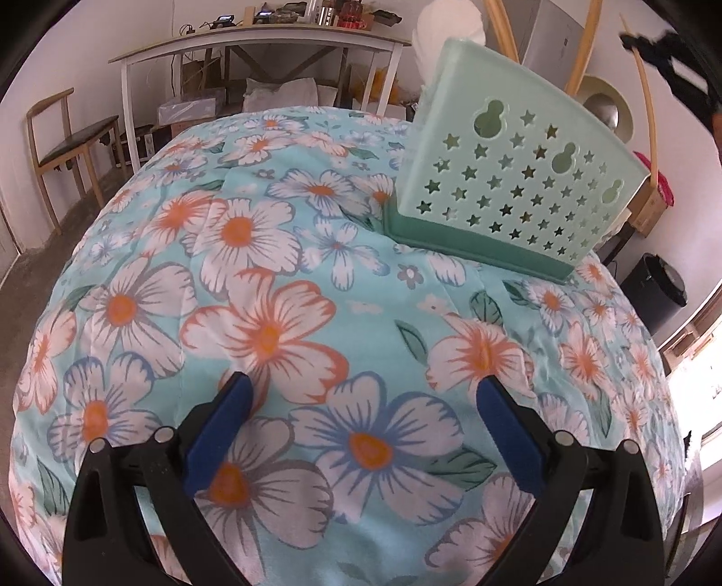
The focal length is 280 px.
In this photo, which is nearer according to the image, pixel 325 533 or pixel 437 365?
pixel 325 533

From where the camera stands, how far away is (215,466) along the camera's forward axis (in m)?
0.067

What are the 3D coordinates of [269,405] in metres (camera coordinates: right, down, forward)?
(-0.034, 0.037, 0.094)

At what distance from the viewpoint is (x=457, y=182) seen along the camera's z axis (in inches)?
5.85

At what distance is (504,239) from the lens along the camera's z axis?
17.9 cm

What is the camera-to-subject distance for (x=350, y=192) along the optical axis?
192 mm

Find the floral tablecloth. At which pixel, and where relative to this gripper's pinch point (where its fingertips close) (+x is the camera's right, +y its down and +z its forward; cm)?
(270,315), offset (-3.8, -3.0, -1.8)

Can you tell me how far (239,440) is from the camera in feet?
0.272

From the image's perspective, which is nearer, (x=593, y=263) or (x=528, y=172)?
(x=528, y=172)

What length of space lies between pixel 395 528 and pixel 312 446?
4.3 centimetres

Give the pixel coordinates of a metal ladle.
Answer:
[605, 104]

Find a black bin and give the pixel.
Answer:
(654, 293)

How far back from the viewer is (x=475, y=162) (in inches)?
5.35

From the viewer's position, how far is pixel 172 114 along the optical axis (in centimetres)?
78.6

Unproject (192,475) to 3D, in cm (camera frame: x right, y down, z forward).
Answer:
(-4.7, 4.8, 5.5)

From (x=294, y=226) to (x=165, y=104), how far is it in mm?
1354

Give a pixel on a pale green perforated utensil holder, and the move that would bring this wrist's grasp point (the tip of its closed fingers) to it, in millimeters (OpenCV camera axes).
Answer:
[510, 180], offset (92, -111, 11)

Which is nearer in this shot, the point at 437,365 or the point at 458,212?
the point at 437,365

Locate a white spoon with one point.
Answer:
[446, 22]

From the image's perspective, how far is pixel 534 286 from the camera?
0.594 ft

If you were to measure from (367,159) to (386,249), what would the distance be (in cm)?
12.8

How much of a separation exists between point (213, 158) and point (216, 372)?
0.197m
